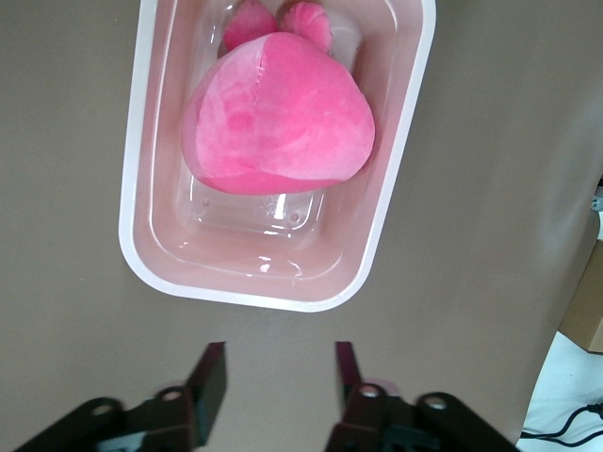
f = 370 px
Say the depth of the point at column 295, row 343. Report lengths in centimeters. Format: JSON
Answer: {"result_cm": 53.6}
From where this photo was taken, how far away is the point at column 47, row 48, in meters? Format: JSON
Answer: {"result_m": 0.394}
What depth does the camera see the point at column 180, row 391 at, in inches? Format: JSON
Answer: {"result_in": 4.6}
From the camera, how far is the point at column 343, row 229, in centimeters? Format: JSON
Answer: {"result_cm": 41.4}
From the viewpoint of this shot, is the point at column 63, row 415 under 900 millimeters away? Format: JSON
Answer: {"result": true}
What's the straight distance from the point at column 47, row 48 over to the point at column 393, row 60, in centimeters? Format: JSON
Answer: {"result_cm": 37.2}
